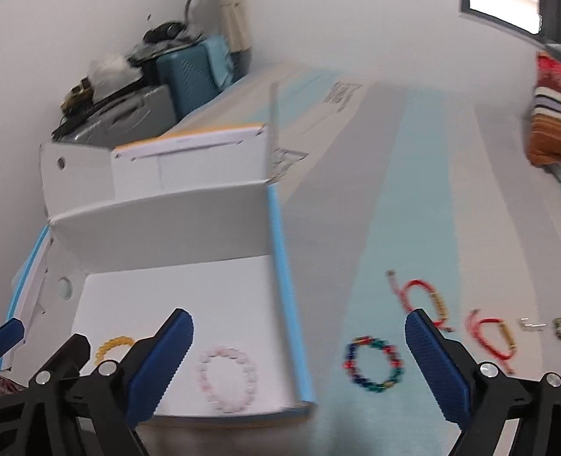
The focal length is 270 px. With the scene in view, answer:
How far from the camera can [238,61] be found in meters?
1.168

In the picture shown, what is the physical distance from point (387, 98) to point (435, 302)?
33.03 inches

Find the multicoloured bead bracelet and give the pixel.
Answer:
(373, 365)

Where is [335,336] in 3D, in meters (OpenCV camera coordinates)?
(0.060, 0.122, 0.278)

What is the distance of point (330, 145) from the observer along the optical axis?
0.634m

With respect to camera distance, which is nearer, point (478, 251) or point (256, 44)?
point (478, 251)

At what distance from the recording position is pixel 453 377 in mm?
60

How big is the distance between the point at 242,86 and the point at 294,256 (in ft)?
2.978

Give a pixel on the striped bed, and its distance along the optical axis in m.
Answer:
(425, 199), 0.456 m

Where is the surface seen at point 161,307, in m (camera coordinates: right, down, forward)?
(-0.159, 0.103, 0.319)

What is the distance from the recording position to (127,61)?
2.346ft

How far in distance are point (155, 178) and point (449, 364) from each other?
557 mm

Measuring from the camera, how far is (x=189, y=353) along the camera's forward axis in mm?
273

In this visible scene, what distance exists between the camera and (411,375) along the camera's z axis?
233 millimetres

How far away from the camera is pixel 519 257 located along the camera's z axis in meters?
0.323

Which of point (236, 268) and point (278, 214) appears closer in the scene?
point (278, 214)

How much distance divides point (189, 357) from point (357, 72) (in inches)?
48.17

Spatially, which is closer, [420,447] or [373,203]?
[420,447]

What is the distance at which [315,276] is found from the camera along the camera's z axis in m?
0.343
